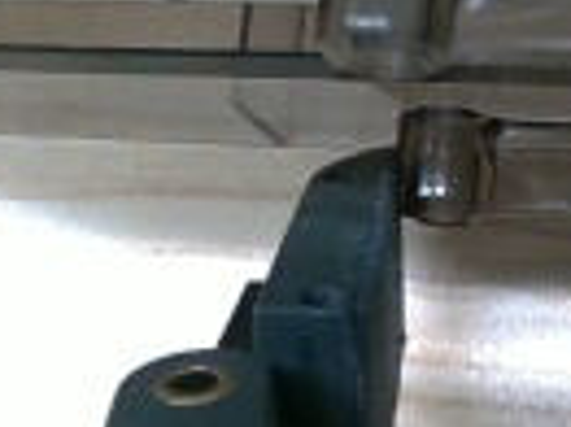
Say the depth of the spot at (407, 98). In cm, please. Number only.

8.6

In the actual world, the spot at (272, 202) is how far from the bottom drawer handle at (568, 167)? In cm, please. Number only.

4.3

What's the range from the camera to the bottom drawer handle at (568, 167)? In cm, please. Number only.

8.5

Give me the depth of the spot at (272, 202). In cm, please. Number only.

11.7

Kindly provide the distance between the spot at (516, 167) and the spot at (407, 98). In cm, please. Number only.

1.2

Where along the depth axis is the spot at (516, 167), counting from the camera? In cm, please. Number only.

8.6

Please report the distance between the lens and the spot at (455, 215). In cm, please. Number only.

8.5

